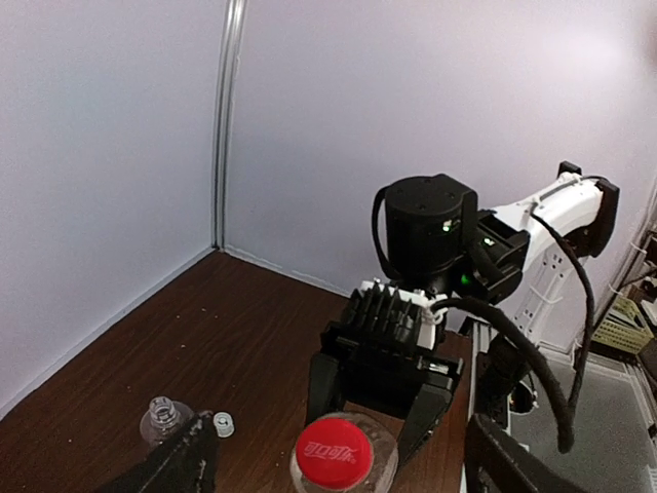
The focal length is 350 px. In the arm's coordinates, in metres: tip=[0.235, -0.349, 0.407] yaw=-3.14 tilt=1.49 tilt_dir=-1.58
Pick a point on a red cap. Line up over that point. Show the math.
Red cap: pixel (334, 451)
Where the gripper would land: (328, 478)
Error right in the image ≈ 0.002 m
Error up in the image ≈ 0.012 m
Image right, in the arm's axes = (cos(yaw), sin(yaw)) = (cos(-3.14), sin(-3.14)) = (-1.000, -0.002)
Image up, in the arm's axes = (-sin(yaw), cos(yaw)) = (0.002, -1.000)
Move = error right × image right + error up × image up = 0.002 × (-1.000, -0.002) + 0.012 × (0.002, -1.000) = (-0.002, -0.012) m
Goal = tip + move = (0.235, -0.349) + (-0.002, -0.012) = (0.233, -0.361) m
Distance to move = √((-0.002)² + (-0.012)²) = 0.012 m
Lined up before moving (within 0.02 m)? 0.012 < 0.02, so yes
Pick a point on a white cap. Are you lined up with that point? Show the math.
White cap: pixel (222, 420)
Where the gripper would land: (328, 478)
Error right in the image ≈ -0.128 m
Error up in the image ≈ 0.224 m
Image right, in the arm's axes = (cos(yaw), sin(yaw)) = (cos(-3.14), sin(-3.14)) = (-1.000, -0.002)
Image up, in the arm's axes = (-sin(yaw), cos(yaw)) = (0.002, -1.000)
Move = error right × image right + error up × image up = -0.128 × (-1.000, -0.002) + 0.224 × (0.002, -1.000) = (0.128, -0.224) m
Goal = tip + move = (0.235, -0.349) + (0.128, -0.224) = (0.363, -0.573) m
Distance to move = √(0.128² + (-0.224)²) = 0.258 m
Lined up (within 0.02 m)? 0.258 ≥ 0.02, so no
